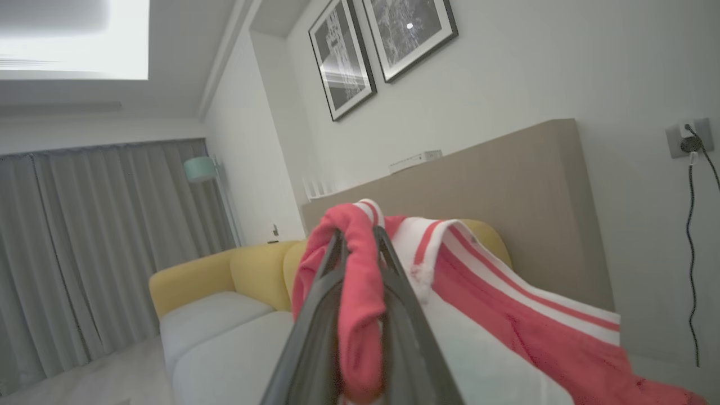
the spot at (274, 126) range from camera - 189.2 cm.
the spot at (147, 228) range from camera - 294.1 cm.
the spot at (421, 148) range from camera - 135.3 cm.
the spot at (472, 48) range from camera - 107.3 cm.
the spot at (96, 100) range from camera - 249.1 cm.
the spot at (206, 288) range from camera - 240.9 cm.
